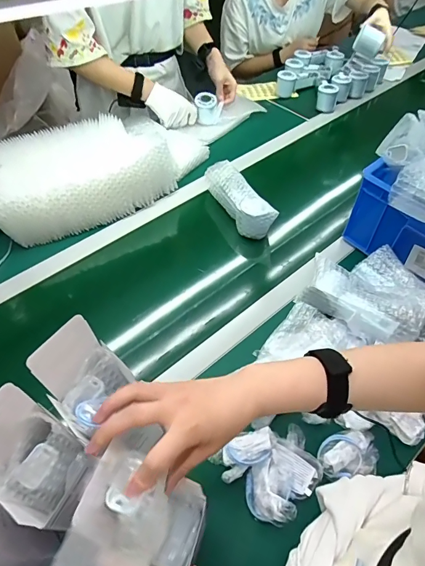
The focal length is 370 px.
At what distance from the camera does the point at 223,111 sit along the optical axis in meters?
1.014

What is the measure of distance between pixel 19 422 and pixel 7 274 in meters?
0.466

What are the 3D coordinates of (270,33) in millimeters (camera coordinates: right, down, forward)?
(196, -839, 1244)

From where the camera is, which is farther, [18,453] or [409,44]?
[409,44]

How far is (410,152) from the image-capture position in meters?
0.623

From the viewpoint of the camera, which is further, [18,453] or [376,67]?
[376,67]

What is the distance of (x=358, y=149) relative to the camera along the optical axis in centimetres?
127.5

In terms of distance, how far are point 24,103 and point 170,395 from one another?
4.531 feet

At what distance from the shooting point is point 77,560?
0.276 metres

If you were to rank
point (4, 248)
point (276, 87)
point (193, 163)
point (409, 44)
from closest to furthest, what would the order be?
1. point (4, 248)
2. point (193, 163)
3. point (276, 87)
4. point (409, 44)

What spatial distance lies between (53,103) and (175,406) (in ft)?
5.745

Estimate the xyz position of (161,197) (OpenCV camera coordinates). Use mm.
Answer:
(-116, -195, 852)

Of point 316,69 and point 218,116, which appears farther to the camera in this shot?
point 316,69

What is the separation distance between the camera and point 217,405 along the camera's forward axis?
0.319 metres

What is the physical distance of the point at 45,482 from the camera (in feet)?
1.194

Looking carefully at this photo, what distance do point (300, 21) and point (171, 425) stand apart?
1426mm

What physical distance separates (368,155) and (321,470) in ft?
3.779

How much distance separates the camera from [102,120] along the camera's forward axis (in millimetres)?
848

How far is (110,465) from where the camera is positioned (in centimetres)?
29.5

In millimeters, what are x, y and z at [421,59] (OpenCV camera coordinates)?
(709, -756, 1239)

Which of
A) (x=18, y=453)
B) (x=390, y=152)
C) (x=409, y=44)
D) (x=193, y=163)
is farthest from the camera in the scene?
(x=409, y=44)

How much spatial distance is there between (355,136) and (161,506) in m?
1.237

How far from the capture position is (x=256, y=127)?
1041 mm
